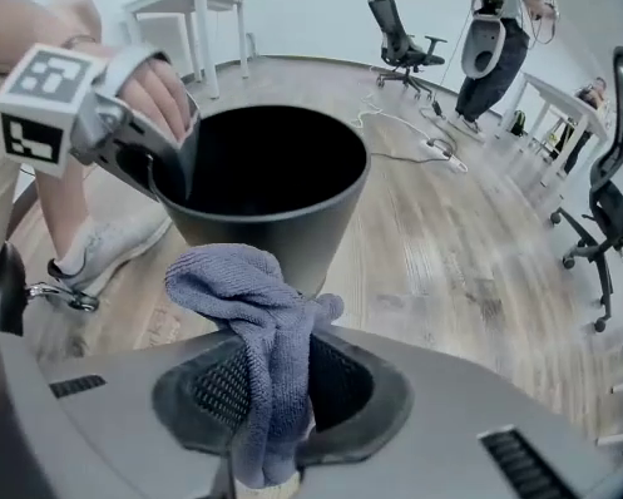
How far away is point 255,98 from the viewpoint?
3.130 ft

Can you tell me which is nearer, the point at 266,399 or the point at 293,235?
the point at 266,399

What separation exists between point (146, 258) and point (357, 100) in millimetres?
1491

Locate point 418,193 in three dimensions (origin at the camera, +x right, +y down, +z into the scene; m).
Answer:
(0.352, -0.174, 0.575)

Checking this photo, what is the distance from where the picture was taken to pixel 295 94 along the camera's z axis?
104.6 cm

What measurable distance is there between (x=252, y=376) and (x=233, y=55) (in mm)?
3445

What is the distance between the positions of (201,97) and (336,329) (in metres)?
1.618

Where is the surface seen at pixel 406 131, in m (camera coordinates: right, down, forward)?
(0.539, -0.624, 0.882)

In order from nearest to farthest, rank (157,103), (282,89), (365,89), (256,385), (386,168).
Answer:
(256,385), (157,103), (386,168), (282,89), (365,89)

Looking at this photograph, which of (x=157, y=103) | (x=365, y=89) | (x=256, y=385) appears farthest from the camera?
(x=365, y=89)

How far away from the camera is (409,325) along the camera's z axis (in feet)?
1.143

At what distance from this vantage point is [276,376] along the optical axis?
0.279 feet

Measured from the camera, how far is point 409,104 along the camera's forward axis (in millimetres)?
1280

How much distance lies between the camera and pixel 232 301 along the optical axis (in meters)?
0.084

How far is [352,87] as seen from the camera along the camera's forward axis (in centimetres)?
135.4

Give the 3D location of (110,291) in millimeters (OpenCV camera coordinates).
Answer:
(-428, 106, 277)

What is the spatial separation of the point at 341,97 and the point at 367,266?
51.52 inches

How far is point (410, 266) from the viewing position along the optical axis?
0.420m

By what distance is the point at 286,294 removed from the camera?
3.76 inches

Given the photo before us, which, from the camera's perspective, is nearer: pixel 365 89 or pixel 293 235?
pixel 293 235

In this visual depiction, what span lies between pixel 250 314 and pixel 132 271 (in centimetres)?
42.9

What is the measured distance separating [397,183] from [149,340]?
0.768m
